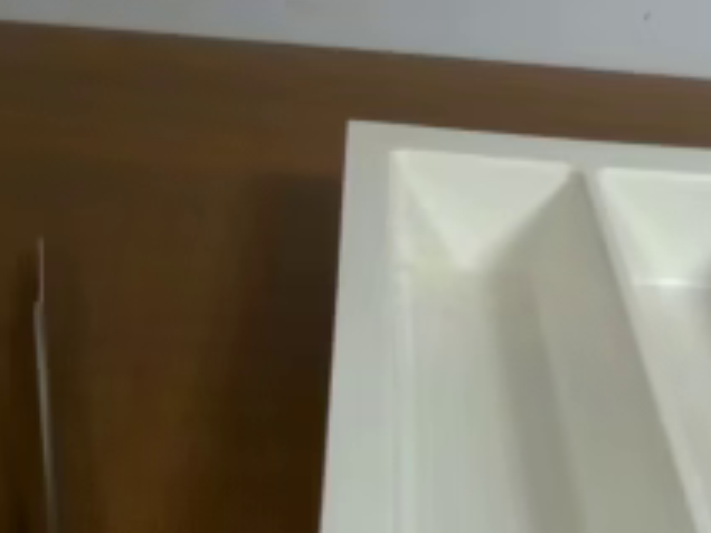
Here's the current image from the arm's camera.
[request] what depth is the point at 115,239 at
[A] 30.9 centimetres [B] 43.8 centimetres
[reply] [B] 43.8 centimetres
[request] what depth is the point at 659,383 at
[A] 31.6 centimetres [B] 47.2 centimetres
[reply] [A] 31.6 centimetres
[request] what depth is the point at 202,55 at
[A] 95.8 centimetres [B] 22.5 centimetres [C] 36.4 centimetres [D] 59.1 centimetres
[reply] [D] 59.1 centimetres
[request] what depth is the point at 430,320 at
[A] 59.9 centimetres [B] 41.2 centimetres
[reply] [B] 41.2 centimetres
